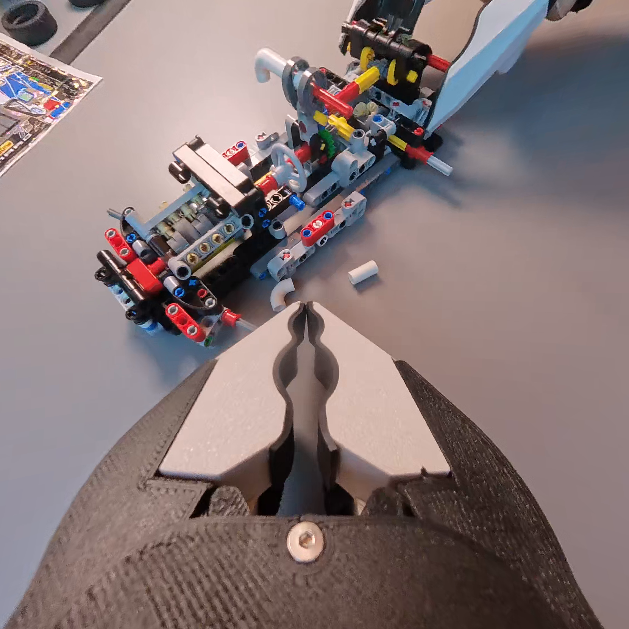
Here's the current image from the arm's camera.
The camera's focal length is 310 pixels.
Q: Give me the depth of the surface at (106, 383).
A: 166 millimetres
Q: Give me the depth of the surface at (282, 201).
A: 169 millimetres
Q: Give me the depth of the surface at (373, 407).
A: 79 millimetres
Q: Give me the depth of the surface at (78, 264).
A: 199 millimetres
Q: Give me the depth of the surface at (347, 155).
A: 180 millimetres
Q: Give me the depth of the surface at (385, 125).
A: 188 millimetres
